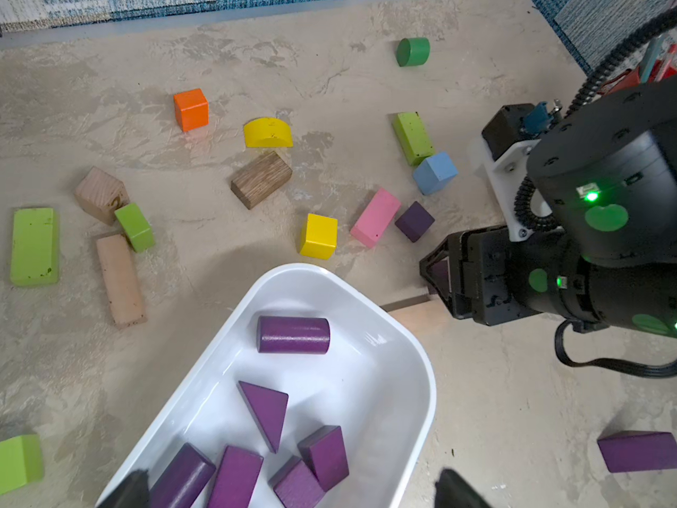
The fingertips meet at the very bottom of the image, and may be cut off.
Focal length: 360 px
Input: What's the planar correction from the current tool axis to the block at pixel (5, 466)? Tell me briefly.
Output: Shift 185 millimetres left and 113 millimetres down.
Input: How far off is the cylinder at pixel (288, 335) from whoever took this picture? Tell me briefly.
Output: Maybe 292 millimetres.
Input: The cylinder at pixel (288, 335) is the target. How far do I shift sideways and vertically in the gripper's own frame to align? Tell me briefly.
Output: Move 5 millimetres left and 80 millimetres down.
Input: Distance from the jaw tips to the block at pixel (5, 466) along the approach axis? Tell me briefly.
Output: That'd be 92 millimetres.
